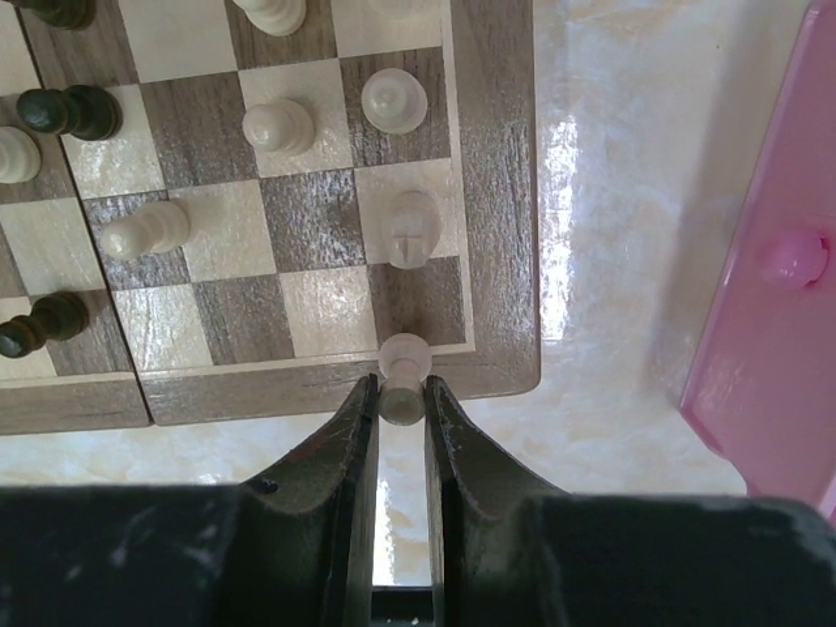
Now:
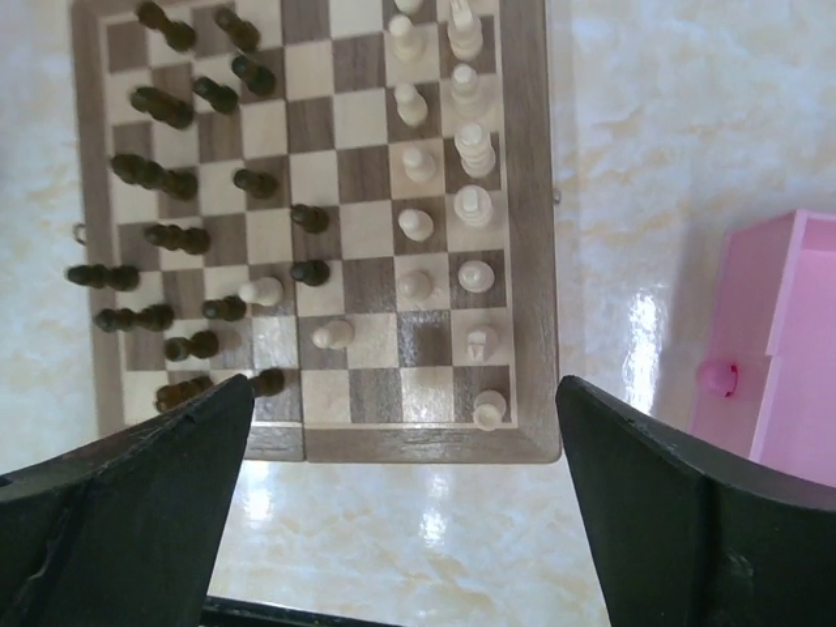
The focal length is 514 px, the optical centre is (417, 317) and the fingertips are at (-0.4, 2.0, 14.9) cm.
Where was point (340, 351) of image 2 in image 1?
[171, 255]
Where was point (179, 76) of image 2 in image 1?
out of view
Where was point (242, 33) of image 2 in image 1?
out of view
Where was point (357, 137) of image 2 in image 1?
out of view
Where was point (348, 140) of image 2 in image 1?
out of view
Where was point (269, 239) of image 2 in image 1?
out of view
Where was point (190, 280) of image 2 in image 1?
out of view
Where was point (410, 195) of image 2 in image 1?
out of view
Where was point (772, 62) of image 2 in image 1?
out of view
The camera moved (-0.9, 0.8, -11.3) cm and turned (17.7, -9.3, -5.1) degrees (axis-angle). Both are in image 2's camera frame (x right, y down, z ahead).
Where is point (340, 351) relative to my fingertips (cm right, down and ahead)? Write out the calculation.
In image 1: (171, 255)
Lens distortion: small
Corrected for the turn = (171, 255) rotated by (-17.7, 9.3, 5.1) degrees = (266, 397)
Disparity in x = 266 - 340 = -74 px
Pixels from centre = 266 - 417 = -151 px
Depth = (focal length * move right - pixels from centre * move ahead) / disparity = (514 * (-0.9) - (-151) * (-11.3)) / (-74) = (-462.6 - 1706.3) / (-74) = -2168.9 / (-74) = 29.3 cm
Right of the camera = (x - centre x) * depth / focal length = (340 - 417) * 29.3 / 514 = -4.4 cm
Down from the camera = (y - centre y) * depth / focal length = (351 - 317) * 29.3 / 514 = 1.9 cm
From the fingertips = (right, down, depth) - fingertips = (-4.4, 1.9, 29.3) - (-0.4, 2.0, 14.9) = (-4.0, -0.1, 14.4) cm
Would closing now pinch that exact spot? no
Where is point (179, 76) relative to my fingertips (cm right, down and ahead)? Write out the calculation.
In image 1: out of view, so can't triangulate
Estimated depth: about 30.3 cm
Right of the camera: about -14.2 cm
Down from the camera: about -14.4 cm
From the fingertips = (right, down, depth) - fingertips = (-14.2, -14.4, 30.3) - (-0.4, 2.0, 14.9) = (-13.8, -16.4, 15.4) cm
Would closing now pinch that exact spot? no
